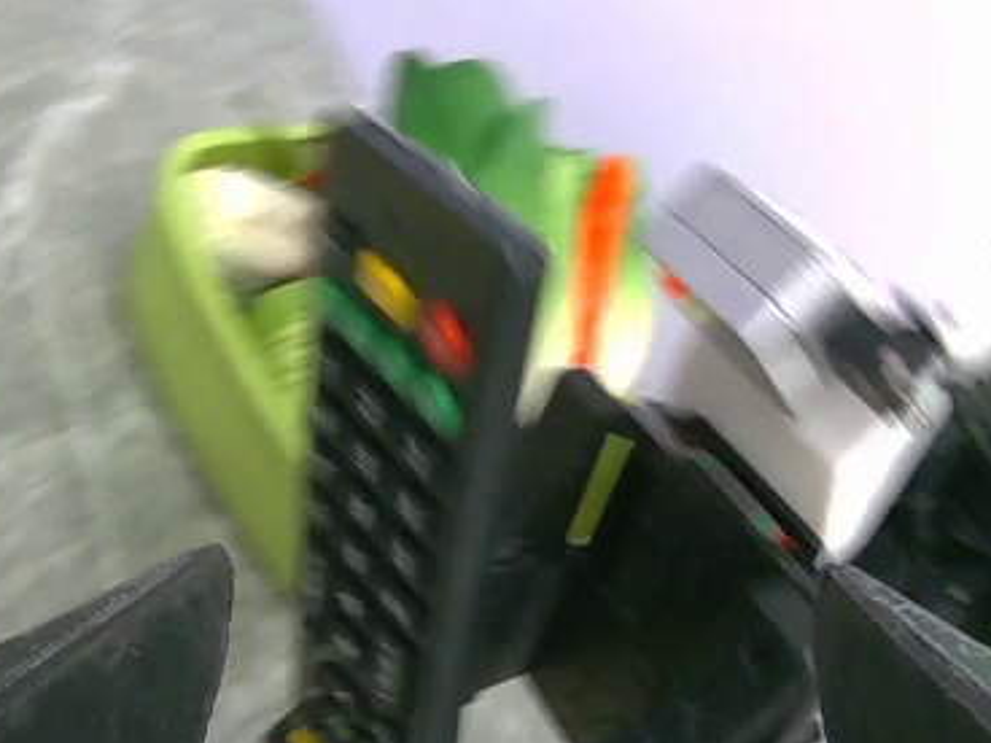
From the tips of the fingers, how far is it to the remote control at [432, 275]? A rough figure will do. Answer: 2 in
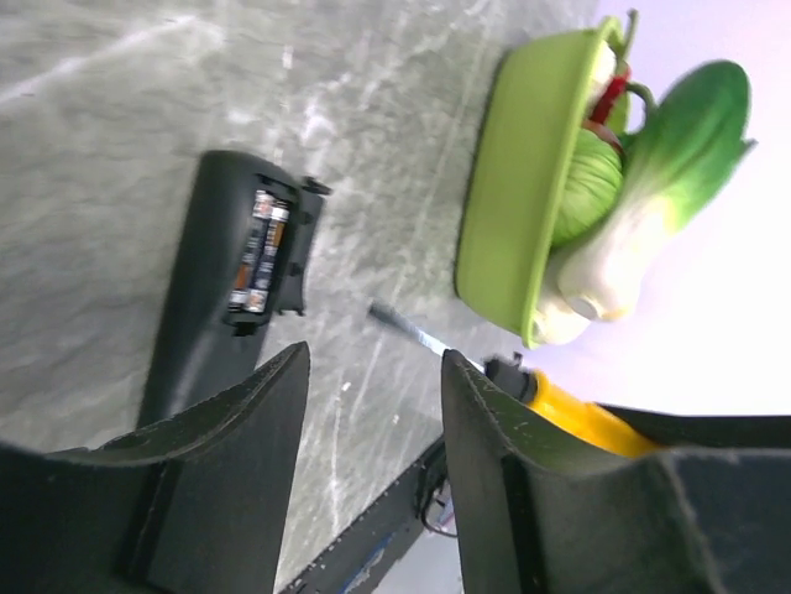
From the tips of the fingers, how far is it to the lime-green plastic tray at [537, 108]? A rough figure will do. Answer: 11 in
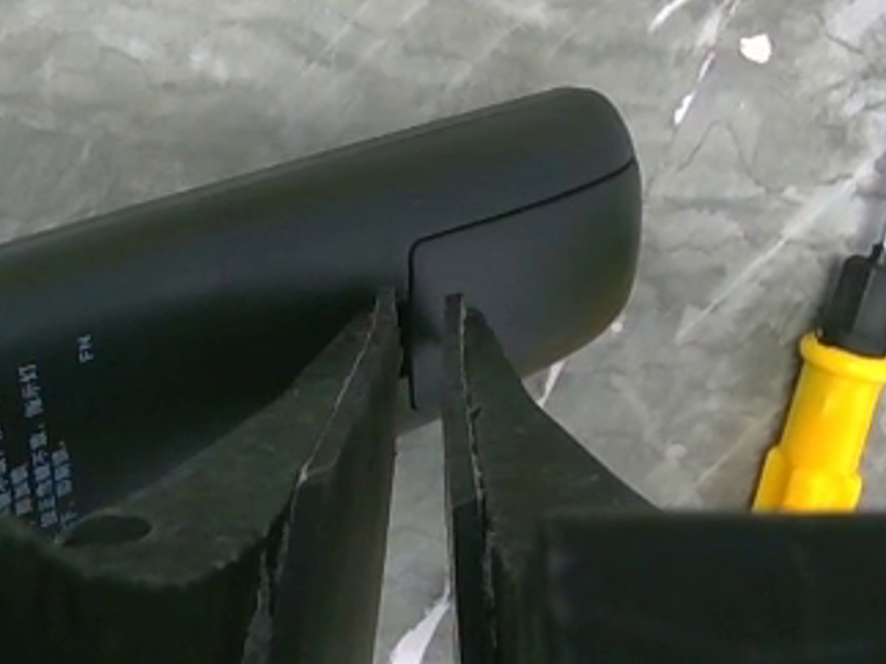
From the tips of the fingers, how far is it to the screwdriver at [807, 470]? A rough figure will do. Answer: 4 in
